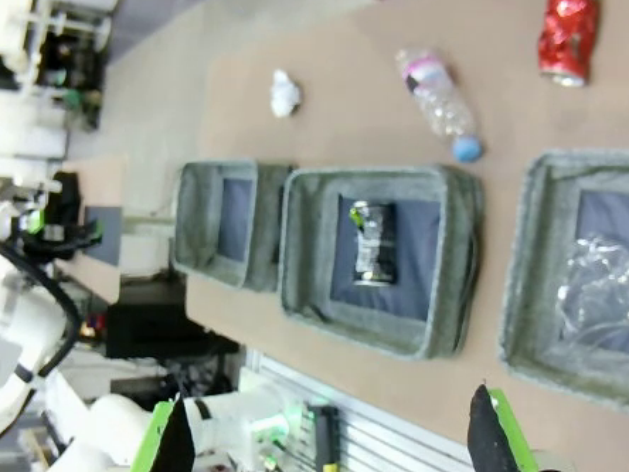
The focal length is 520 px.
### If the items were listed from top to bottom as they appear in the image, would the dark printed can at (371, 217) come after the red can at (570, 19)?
Yes

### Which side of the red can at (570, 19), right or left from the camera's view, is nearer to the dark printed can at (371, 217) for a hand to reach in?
Left

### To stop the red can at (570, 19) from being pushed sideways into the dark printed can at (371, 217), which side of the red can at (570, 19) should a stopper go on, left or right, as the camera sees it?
Left

